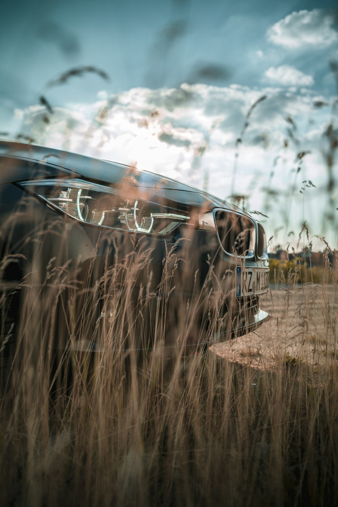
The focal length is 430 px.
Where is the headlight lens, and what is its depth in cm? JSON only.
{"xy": [106, 205], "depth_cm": 136.7}
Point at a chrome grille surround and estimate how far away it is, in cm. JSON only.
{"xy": [235, 233], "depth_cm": 176.0}
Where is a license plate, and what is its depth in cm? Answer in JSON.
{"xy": [251, 281], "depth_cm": 166.7}
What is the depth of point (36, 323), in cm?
123.8
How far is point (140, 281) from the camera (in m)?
1.342
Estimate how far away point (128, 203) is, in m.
1.410
